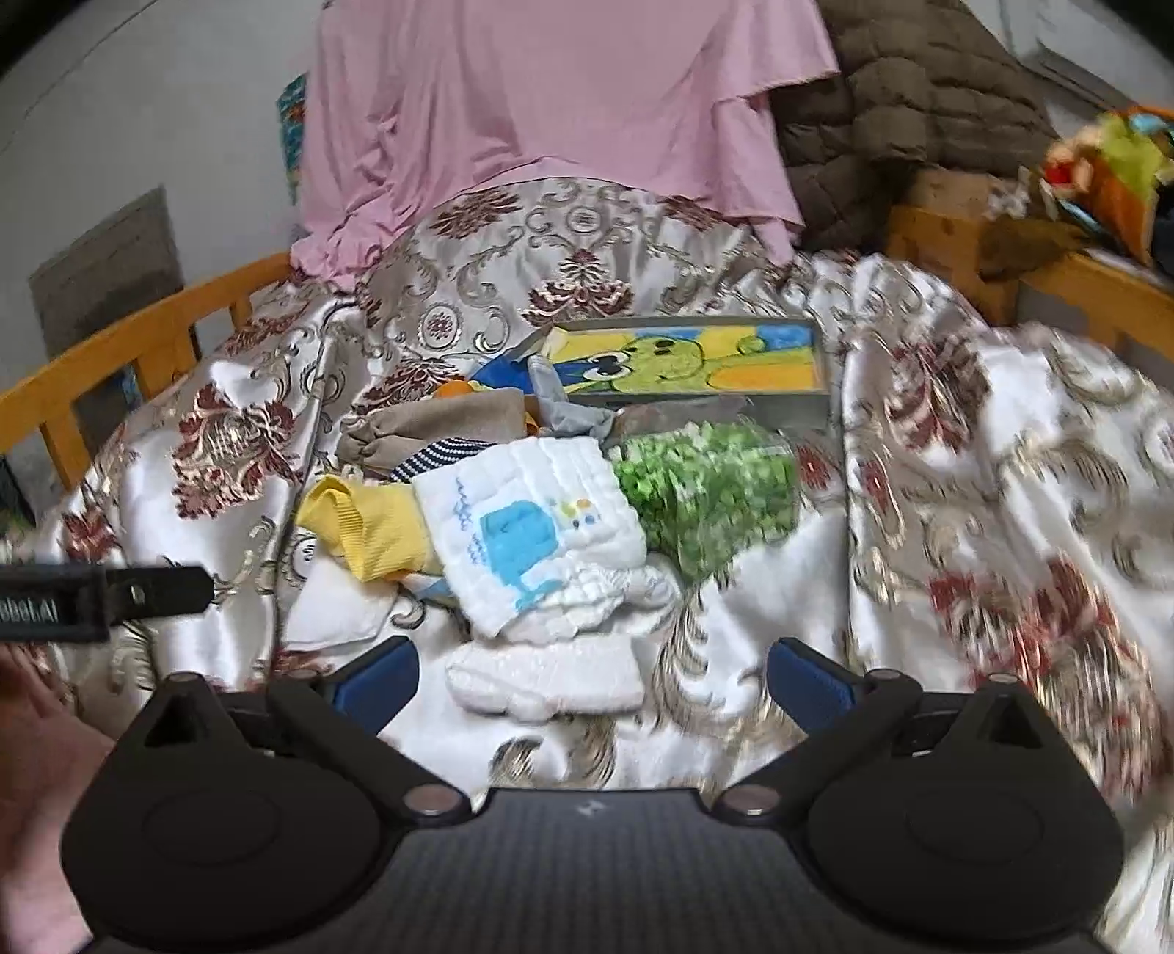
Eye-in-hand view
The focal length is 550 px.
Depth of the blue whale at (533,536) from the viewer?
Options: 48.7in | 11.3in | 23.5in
11.3in
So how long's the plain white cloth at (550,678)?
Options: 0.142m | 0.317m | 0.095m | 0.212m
0.095m
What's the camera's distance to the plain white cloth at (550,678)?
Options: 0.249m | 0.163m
0.249m
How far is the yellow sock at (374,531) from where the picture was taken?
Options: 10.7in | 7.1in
10.7in
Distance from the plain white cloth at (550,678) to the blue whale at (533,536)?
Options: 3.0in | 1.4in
3.0in
